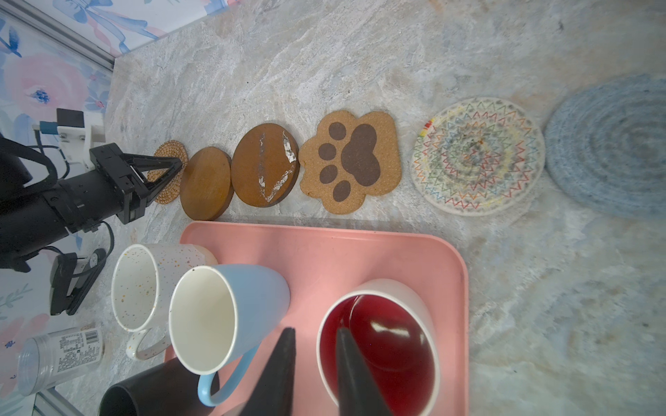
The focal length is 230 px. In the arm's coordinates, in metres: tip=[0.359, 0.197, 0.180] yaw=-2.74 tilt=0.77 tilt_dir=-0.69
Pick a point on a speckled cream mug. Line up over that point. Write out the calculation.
Speckled cream mug: at (143, 284)
Spot straight below the gripper: (385, 291)
Gap right in the picture ≈ -0.298 m
Gap up in the picture ≈ -0.002 m
Picture right, in the arm's axes = (cos(yaw), sin(yaw)) = (cos(-2.74), sin(-2.74)) = (-0.920, -0.391)
Picture up, in the arm's axes = (-sin(yaw), cos(yaw)) = (0.391, -0.920)
Move = gap right · picture right + gap up · picture up = -0.298 · (-0.920, -0.391) + (-0.002) · (0.391, -0.920) = (0.273, 0.118) m
Target = tip + move = (0.359, 0.197) + (0.273, 0.118) = (0.632, 0.315) m
Distance to move = √(0.273² + 0.118²) = 0.297 m
Lined up before moving (within 0.02 m)? 0.297 ≥ 0.02, so no
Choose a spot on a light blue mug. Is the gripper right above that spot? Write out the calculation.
Light blue mug: at (252, 287)
Spot straight below the gripper: (385, 291)
Gap right in the picture ≈ -0.107 m
Gap up in the picture ≈ 0.005 m
Picture right, in the arm's axes = (cos(yaw), sin(yaw)) = (cos(-2.74), sin(-2.74)) = (-0.920, -0.391)
Picture up, in the arm's axes = (-sin(yaw), cos(yaw)) = (0.391, -0.920)
Move = gap right · picture right + gap up · picture up = -0.107 · (-0.920, -0.391) + 0.005 · (0.391, -0.920) = (0.100, 0.037) m
Target = tip + move = (0.359, 0.197) + (0.100, 0.037) = (0.459, 0.234) m
Distance to move = √(0.100² + 0.037²) = 0.107 m
Lined up (within 0.02 m)? 0.107 ≥ 0.02, so no
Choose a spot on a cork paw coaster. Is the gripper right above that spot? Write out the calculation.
Cork paw coaster: at (351, 160)
Spot straight below the gripper: (385, 291)
Gap right in the picture ≈ -0.031 m
Gap up in the picture ≈ 0.137 m
Picture right, in the arm's axes = (cos(yaw), sin(yaw)) = (cos(-2.74), sin(-2.74)) = (-0.920, -0.391)
Picture up, in the arm's axes = (-sin(yaw), cos(yaw)) = (0.391, -0.920)
Move = gap right · picture right + gap up · picture up = -0.031 · (-0.920, -0.391) + 0.137 · (0.391, -0.920) = (0.082, -0.114) m
Target = tip + move = (0.359, 0.197) + (0.082, -0.114) = (0.441, 0.083) m
Distance to move = √(0.082² + (-0.114)²) = 0.140 m
Lined up (within 0.02 m)? 0.140 ≥ 0.02, so no
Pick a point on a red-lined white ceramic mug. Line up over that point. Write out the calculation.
Red-lined white ceramic mug: at (382, 345)
Spot straight below the gripper: (385, 291)
Gap right in the picture ≈ -0.004 m
Gap up in the picture ≈ -0.047 m
Picture right, in the arm's axes = (cos(yaw), sin(yaw)) = (cos(-2.74), sin(-2.74)) = (-0.920, -0.391)
Picture up, in the arm's axes = (-sin(yaw), cos(yaw)) = (0.391, -0.920)
Move = gap right · picture right + gap up · picture up = -0.004 · (-0.920, -0.391) + (-0.047) · (0.391, -0.920) = (-0.015, 0.045) m
Target = tip + move = (0.359, 0.197) + (-0.015, 0.045) = (0.344, 0.242) m
Distance to move = √((-0.015)² + 0.045²) = 0.047 m
Lined up before moving (within 0.02 m)? 0.047 ≥ 0.02, so no
